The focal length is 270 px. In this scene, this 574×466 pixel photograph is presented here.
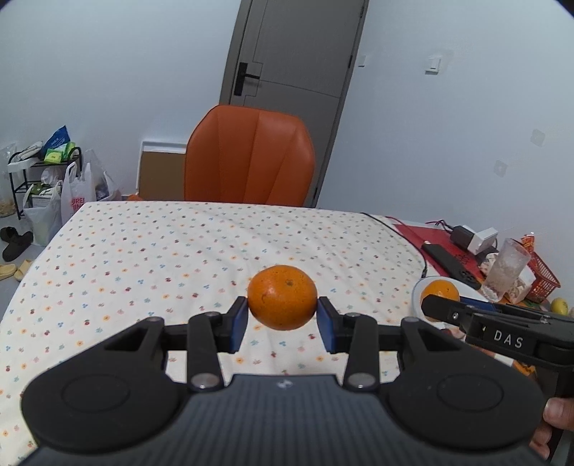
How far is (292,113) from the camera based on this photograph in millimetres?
1767

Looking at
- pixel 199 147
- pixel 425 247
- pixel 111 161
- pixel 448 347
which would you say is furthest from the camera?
pixel 111 161

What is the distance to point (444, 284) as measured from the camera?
0.678ft

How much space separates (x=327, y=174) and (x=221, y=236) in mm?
1764

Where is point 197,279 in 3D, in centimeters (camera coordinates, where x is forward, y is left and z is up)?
(34.4, 11.5, -5.4)

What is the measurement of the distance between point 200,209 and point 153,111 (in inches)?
57.80

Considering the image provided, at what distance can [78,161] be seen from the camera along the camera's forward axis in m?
1.315

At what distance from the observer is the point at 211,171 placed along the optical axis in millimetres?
954

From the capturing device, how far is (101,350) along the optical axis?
0.201 feet

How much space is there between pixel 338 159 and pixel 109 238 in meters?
1.767

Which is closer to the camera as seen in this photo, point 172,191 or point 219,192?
point 219,192

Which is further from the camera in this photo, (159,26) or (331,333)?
(159,26)

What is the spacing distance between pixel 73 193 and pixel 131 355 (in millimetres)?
1772

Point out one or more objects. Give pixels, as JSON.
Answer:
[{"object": "glass", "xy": [506, 269]}, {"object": "red basket", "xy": [544, 280]}]

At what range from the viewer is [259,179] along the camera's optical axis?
103.3 cm

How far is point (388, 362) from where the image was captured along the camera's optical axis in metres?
0.281

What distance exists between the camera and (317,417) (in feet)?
0.155

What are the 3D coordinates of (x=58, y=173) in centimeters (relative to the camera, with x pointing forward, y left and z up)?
(127.7, 151.7, 44.2)
